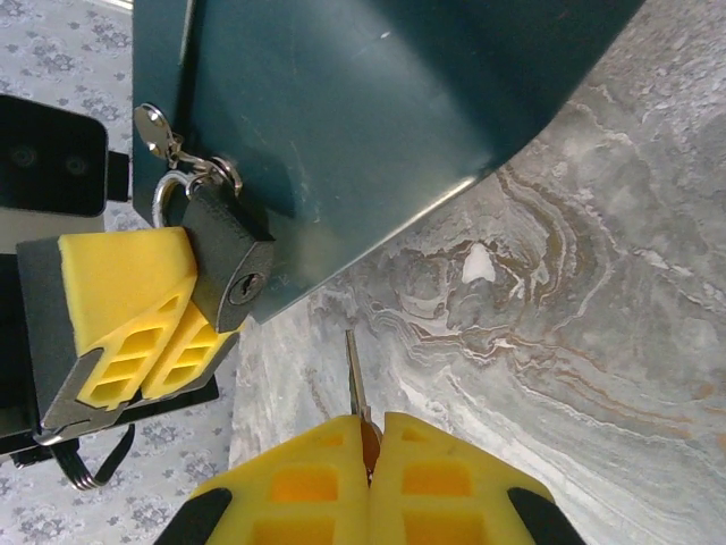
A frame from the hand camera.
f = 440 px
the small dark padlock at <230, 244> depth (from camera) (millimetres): 113
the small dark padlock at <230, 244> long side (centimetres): 4
